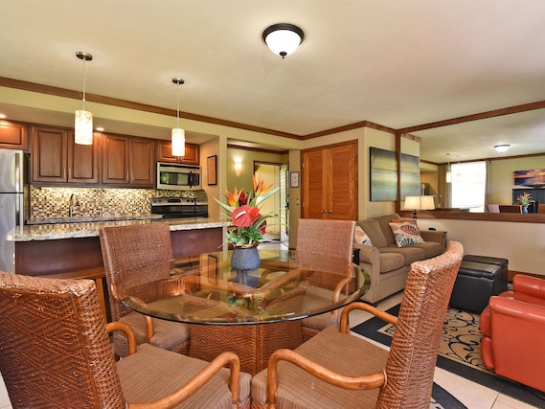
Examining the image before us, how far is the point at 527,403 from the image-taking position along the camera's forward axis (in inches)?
61.5

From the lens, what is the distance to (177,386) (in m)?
1.03

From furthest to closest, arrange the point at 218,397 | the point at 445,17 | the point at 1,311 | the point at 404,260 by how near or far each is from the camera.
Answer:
1. the point at 404,260
2. the point at 445,17
3. the point at 218,397
4. the point at 1,311

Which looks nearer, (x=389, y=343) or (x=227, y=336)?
(x=227, y=336)

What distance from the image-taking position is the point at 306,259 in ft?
6.91

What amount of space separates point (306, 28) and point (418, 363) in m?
2.24

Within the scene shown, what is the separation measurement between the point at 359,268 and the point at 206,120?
3488 mm

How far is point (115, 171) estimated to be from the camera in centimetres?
451

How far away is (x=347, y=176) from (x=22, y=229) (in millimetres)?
4273

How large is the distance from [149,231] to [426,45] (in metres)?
2.62

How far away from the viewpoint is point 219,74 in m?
2.96

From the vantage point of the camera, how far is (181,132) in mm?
3073

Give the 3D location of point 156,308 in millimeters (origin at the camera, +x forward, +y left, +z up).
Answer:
(1231, 488, -442)

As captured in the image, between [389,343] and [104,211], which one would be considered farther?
[104,211]

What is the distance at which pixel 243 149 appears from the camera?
251 inches

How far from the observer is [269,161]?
22.4 ft

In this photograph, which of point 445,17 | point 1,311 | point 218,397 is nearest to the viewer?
point 1,311

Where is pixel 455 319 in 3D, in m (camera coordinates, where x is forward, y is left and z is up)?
(2.69, -1.78, -1.12)

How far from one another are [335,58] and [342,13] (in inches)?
25.3

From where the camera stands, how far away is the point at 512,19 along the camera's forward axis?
196cm

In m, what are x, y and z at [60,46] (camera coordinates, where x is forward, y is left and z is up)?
(2.45, 1.75, 1.31)

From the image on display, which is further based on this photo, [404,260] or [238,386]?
[404,260]

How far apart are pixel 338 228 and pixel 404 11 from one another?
5.09ft
